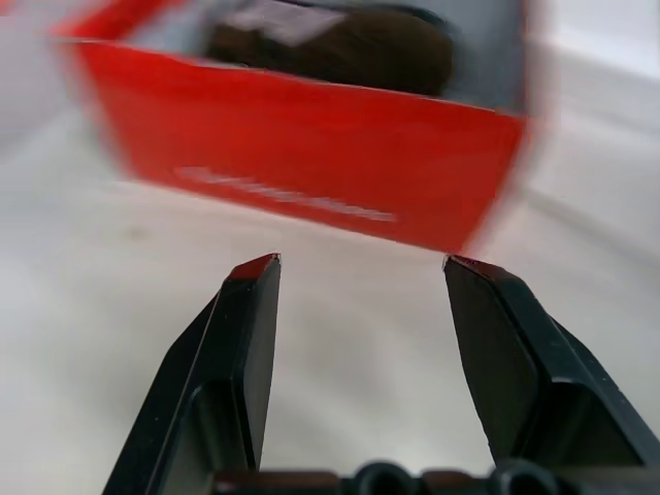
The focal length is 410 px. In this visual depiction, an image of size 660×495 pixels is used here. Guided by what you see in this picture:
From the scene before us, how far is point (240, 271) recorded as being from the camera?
0.271 ft

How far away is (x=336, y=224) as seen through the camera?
0.657 feet

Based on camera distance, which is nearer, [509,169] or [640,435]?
[640,435]

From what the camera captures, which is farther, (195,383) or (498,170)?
(498,170)

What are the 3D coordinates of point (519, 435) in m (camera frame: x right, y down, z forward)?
(0.031, 0.031, 0.067)

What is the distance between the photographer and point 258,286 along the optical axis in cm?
7.7

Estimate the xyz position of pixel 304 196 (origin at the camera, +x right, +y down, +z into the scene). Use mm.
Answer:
(-13, -25, 192)

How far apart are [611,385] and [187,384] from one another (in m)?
0.064

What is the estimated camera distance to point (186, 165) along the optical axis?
20.1cm

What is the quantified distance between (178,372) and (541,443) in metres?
0.059

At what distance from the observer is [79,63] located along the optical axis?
16.6 centimetres

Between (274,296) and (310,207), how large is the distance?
0.110 m

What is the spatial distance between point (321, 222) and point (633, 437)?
6.26 inches

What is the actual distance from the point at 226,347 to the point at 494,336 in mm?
47

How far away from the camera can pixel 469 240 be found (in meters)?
0.186

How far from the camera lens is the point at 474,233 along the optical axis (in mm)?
182

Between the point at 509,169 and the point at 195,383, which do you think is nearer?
the point at 195,383

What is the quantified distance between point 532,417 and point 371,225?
0.136 meters

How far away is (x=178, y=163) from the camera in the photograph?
7.93 inches

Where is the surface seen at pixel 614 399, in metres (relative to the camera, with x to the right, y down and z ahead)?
(0.042, 0.022, 0.060)

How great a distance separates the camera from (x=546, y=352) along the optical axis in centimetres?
6.3
